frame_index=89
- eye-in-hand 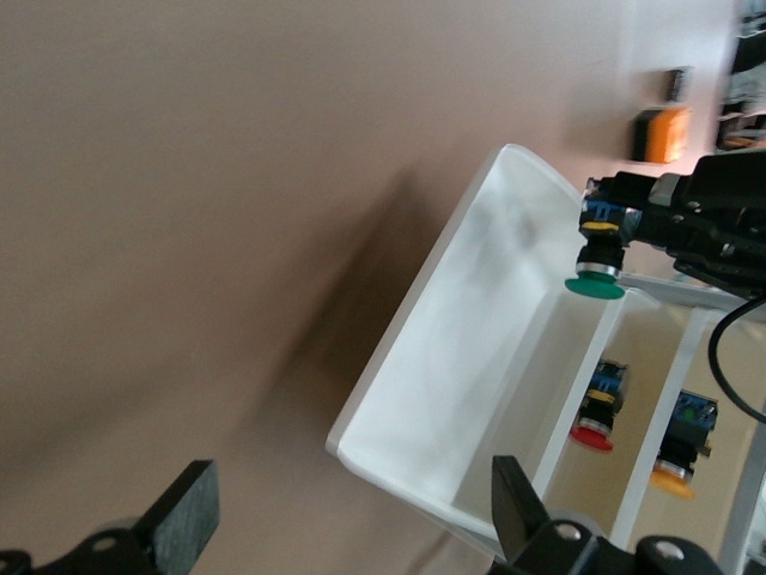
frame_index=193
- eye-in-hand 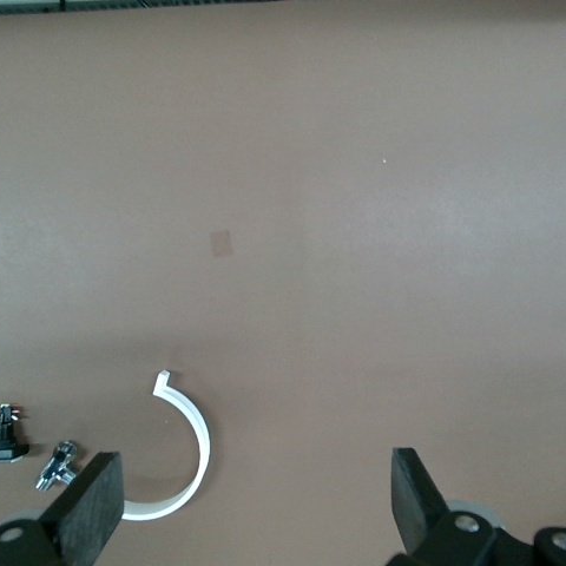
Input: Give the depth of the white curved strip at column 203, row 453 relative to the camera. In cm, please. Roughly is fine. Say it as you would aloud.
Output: fifty-four centimetres
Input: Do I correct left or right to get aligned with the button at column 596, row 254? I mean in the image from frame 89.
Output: right
